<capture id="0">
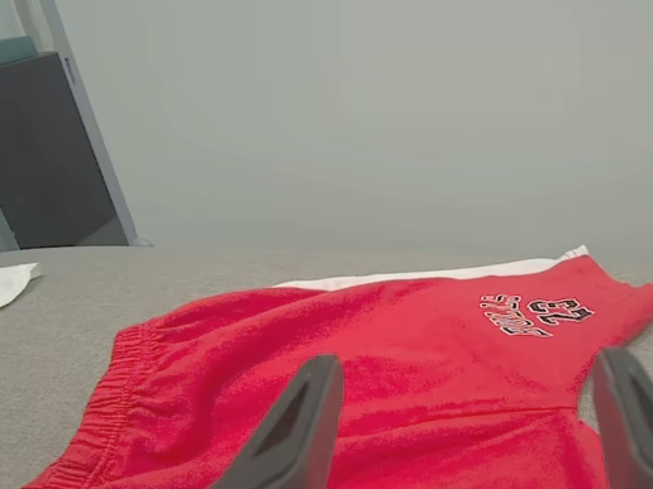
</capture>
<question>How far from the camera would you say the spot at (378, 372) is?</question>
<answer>0.306 m</answer>
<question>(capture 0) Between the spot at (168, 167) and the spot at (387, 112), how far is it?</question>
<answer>0.342 m</answer>
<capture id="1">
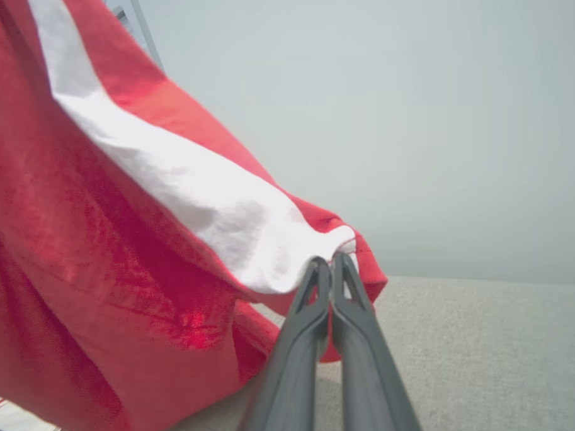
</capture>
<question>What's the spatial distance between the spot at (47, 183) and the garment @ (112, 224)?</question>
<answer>0.029 m</answer>
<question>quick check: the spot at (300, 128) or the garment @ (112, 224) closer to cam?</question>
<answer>the garment @ (112, 224)</answer>
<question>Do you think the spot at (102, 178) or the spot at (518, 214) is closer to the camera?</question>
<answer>the spot at (102, 178)</answer>
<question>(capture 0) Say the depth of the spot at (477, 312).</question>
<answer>0.345 m</answer>
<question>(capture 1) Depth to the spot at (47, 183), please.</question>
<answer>0.145 m</answer>
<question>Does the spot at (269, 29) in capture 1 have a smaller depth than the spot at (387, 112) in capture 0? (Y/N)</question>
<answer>Y</answer>
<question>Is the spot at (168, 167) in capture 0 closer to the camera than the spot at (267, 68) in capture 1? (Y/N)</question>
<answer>N</answer>
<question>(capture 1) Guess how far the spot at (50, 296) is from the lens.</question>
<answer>0.144 m</answer>
